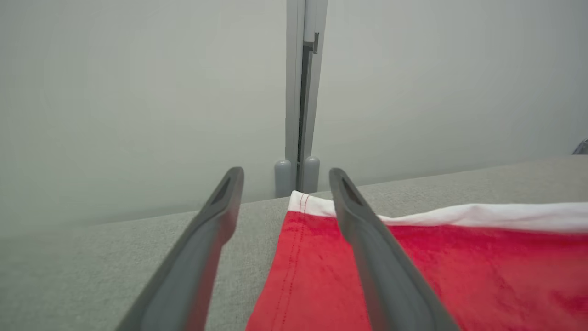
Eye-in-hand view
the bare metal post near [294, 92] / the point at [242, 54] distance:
0.112m.
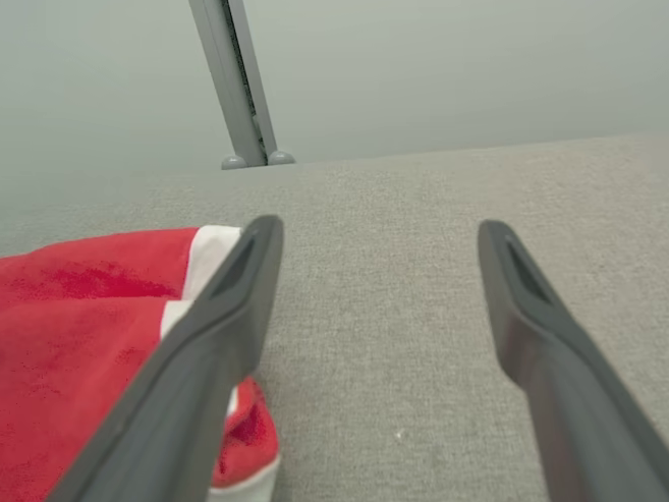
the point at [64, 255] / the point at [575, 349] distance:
0.234m.
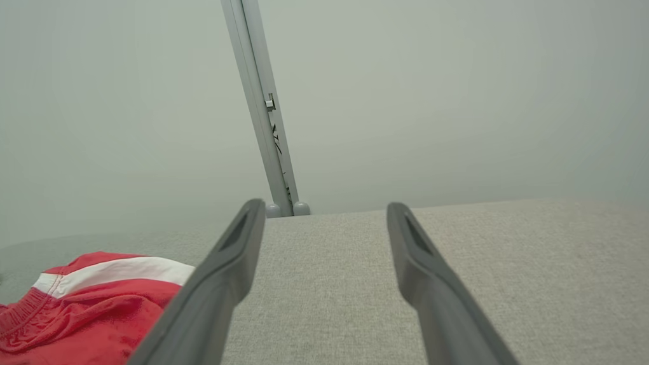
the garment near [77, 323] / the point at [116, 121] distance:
0.592m.
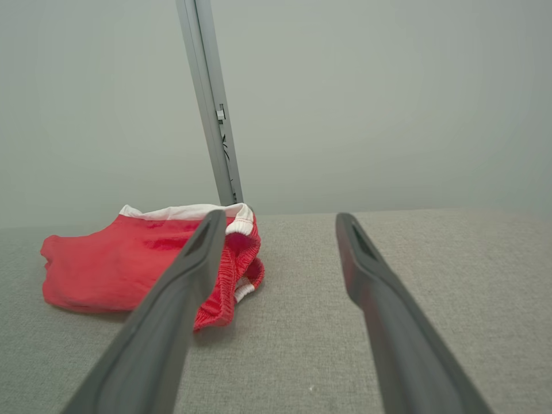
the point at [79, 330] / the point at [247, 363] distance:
0.166m.
